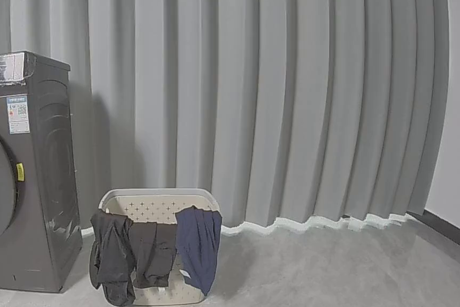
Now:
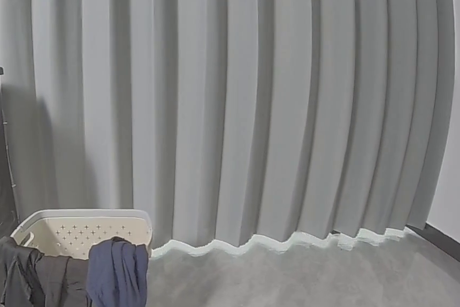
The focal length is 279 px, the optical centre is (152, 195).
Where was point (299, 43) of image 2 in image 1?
[318, 53]
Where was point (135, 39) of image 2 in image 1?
[183, 46]
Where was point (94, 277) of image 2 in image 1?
[183, 236]
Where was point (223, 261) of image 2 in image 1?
[255, 238]
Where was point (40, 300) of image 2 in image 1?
[132, 259]
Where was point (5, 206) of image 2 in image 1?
[70, 188]
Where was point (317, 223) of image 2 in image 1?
[331, 207]
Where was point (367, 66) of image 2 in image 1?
[374, 73]
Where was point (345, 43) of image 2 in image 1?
[356, 54]
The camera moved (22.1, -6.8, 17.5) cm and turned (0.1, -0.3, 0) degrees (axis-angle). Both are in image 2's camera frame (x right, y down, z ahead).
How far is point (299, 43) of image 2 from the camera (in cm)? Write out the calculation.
Same point in image 1: (318, 53)
Lens distortion: too large to triangulate
Depth ≈ 100.6 cm
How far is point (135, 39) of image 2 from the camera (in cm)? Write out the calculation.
Same point in image 1: (183, 46)
Lens distortion: too large to triangulate
Depth ≈ 104.3 cm
